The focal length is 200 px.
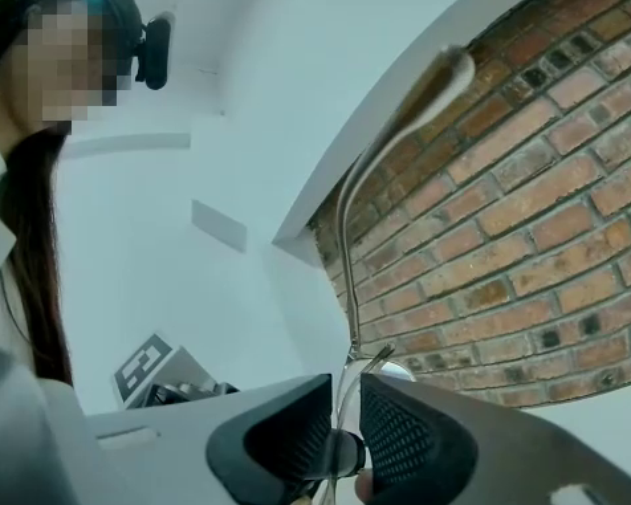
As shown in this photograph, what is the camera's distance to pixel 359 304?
58.3cm

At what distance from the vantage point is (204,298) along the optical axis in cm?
59.2

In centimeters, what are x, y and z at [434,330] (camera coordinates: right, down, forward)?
(26.4, 17.4, 37.7)

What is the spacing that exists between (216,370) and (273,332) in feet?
0.672

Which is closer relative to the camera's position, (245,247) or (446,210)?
(446,210)

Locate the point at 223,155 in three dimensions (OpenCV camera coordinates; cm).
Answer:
(-40.9, -42.6, 83.7)

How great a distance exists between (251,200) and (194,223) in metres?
0.225

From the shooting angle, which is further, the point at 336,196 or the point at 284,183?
the point at 336,196

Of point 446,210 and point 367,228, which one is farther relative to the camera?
point 367,228

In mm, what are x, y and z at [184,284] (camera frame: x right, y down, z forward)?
(-422, 92, 599)

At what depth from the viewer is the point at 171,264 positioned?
617 millimetres

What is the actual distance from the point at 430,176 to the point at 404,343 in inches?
16.07

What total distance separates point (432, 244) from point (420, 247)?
1.14 inches

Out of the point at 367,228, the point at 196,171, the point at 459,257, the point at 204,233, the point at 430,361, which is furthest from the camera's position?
the point at 196,171

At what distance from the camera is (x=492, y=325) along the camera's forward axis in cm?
27.2

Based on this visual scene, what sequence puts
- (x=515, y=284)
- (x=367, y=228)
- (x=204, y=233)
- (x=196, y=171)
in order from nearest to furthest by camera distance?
1. (x=515, y=284)
2. (x=367, y=228)
3. (x=204, y=233)
4. (x=196, y=171)

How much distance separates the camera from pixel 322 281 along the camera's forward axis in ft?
2.257

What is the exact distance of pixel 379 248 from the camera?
497 mm

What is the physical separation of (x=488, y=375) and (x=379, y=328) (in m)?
0.304

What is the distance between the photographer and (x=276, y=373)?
1.748ft

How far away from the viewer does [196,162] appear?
817 millimetres

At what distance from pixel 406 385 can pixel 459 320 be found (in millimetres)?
363

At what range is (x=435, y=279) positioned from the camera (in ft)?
1.223
